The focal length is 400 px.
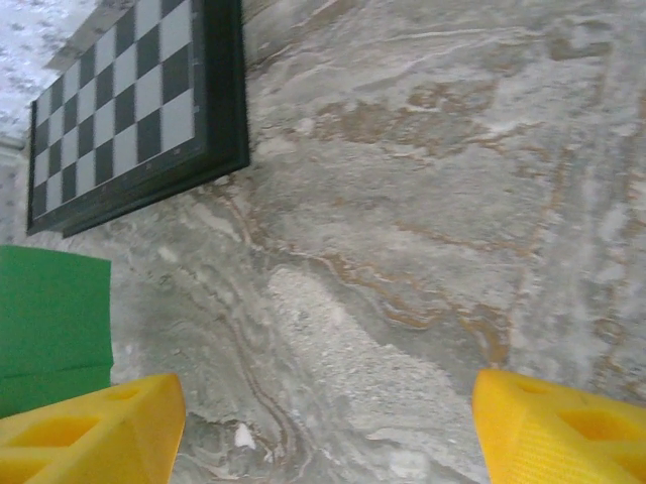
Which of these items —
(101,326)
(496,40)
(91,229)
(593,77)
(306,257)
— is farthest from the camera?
(91,229)

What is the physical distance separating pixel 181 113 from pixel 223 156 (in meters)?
0.049

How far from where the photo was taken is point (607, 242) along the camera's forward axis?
0.566 ft

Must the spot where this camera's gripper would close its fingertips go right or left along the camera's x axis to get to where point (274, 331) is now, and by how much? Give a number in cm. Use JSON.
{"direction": "left", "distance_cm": 3.7}

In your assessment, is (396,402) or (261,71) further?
(261,71)

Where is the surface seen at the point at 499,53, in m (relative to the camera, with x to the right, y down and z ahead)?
(0.092, -0.100, 0.207)

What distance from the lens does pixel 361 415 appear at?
23.7 centimetres

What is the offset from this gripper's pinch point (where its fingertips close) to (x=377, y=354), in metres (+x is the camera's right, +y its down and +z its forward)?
(0.030, 0.031, 0.141)

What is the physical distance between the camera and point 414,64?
0.773 feet

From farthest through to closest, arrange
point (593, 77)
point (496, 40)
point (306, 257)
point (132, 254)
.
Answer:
point (132, 254), point (306, 257), point (496, 40), point (593, 77)

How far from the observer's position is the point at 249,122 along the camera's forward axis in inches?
12.52

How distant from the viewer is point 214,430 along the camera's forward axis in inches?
12.36

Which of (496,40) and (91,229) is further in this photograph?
(91,229)

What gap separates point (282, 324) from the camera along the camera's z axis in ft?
0.922

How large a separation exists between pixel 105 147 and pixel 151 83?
0.088m

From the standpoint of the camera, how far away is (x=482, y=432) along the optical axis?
0.295 ft

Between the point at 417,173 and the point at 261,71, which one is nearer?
the point at 417,173

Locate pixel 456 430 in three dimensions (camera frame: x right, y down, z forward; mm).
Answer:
(69, 98, 204)

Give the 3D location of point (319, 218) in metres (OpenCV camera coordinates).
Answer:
(-0.003, -0.016, 0.269)

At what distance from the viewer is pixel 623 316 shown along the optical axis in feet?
0.548

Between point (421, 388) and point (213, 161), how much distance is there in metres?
0.221

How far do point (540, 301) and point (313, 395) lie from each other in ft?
0.496

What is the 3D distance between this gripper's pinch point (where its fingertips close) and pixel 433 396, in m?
0.141

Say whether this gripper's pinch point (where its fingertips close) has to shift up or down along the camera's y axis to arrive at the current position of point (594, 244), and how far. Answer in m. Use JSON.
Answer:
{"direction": "up", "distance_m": 0.034}

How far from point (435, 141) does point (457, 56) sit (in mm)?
49

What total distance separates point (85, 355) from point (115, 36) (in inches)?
11.94

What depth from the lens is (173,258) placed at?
1.202 feet
